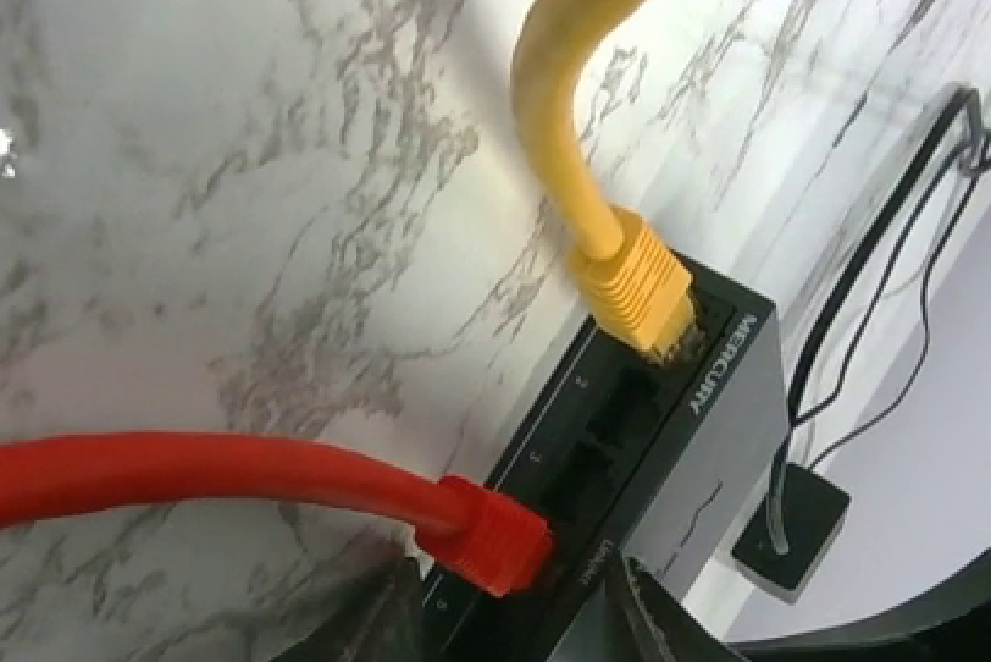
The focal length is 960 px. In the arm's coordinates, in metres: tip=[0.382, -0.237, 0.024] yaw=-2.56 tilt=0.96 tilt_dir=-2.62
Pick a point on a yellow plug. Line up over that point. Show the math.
Yellow plug: at (638, 289)
Going straight down, the gripper lands at: (506, 585)
Offset right in the picture ≈ 0.033 m
Offset up in the picture ≈ 0.036 m
Picture right, in the arm's axes = (cos(yaw), sin(yaw)) = (cos(-2.56), sin(-2.56)) = (-0.836, -0.549)
Picture up, in the arm's axes = (-sin(yaw), cos(yaw)) = (0.549, -0.836)
Move = offset right * picture right + offset up * picture up = 0.033 * (-0.836, -0.549) + 0.036 * (0.549, -0.836) = (-0.008, -0.048) m
New position = tip + move = (0.382, -0.237) + (-0.008, -0.048) = (0.374, -0.285) m
Distance to move = sqrt((-0.008)^2 + (-0.048)^2) = 0.049 m
Lined up to begin with (within 0.02 m)? 0.049 >= 0.02, so no
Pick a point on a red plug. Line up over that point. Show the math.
Red plug: at (501, 538)
Going straight down, the gripper lands at: (506, 585)
Offset right in the picture ≈ -0.001 m
Offset up in the picture ≈ 0.015 m
Picture right, in the arm's axes = (cos(yaw), sin(yaw)) = (cos(-2.56), sin(-2.56)) = (-0.836, -0.549)
Picture up, in the arm's axes = (-sin(yaw), cos(yaw)) = (0.549, -0.836)
Move = offset right * picture right + offset up * picture up = -0.001 * (-0.836, -0.549) + 0.015 * (0.549, -0.836) = (0.009, -0.012) m
New position = tip + move = (0.382, -0.237) + (0.009, -0.012) = (0.391, -0.249) m
Distance to move = sqrt(0.009^2 + (-0.012)^2) = 0.015 m
Lined up to begin with (within 0.02 m)? 0.015 < 0.02, so yes
